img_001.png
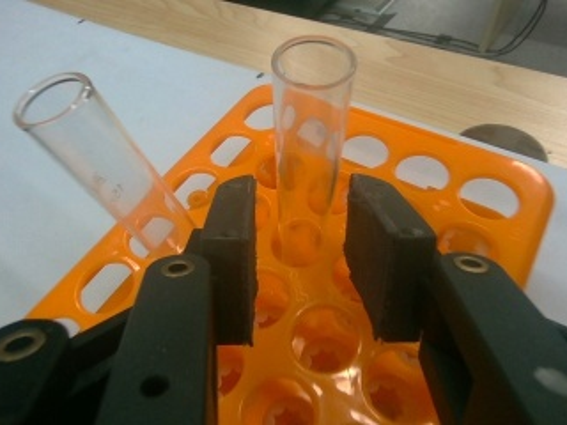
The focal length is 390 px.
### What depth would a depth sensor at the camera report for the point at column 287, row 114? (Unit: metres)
Looks like 0.064 metres.

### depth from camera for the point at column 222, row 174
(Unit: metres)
Approximately 0.144 metres.

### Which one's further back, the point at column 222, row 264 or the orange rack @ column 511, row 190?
The orange rack @ column 511, row 190.

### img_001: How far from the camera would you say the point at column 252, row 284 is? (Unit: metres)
About 0.082 metres from the camera.

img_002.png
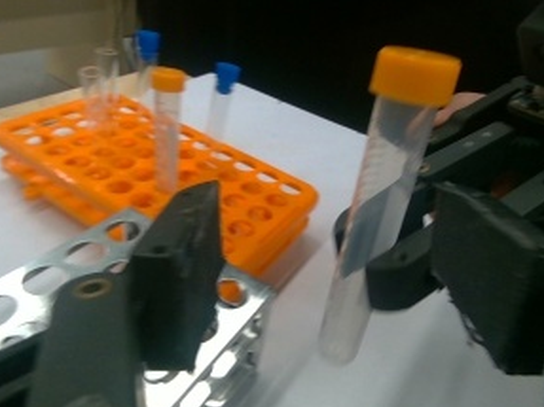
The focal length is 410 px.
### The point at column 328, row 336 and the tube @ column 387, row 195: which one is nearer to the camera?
Pretty sure it's the tube @ column 387, row 195.

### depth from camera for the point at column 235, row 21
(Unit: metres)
That's 1.343 metres.

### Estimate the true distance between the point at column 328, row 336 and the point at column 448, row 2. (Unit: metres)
Approximately 1.010 metres.

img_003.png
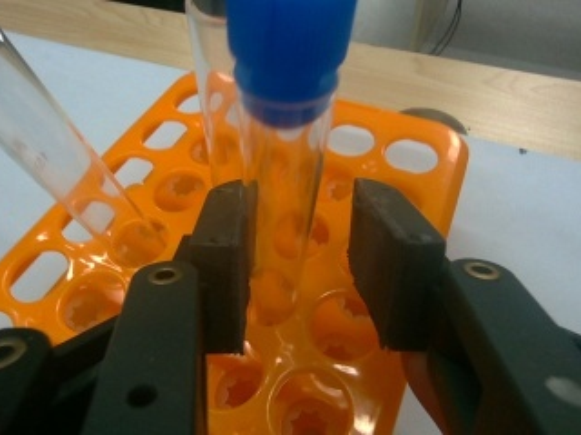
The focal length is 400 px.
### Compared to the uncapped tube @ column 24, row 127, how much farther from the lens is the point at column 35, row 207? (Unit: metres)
About 0.120 metres further away.

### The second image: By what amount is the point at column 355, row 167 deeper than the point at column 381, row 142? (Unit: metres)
Around 0.351 metres, I think.

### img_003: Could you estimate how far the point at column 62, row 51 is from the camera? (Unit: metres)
Depth: 0.289 metres.

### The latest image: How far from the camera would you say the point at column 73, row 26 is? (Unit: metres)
0.351 metres, roughly.

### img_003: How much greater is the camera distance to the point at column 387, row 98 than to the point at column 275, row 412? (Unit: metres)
Roughly 0.174 metres farther from the camera.

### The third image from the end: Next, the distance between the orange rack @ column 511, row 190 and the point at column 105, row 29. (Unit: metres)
My estimate is 0.333 metres.

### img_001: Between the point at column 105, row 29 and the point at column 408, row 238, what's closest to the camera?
The point at column 408, row 238 is closer.

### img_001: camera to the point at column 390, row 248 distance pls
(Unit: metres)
That's 0.074 metres.

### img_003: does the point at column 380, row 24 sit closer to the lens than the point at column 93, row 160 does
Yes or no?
no

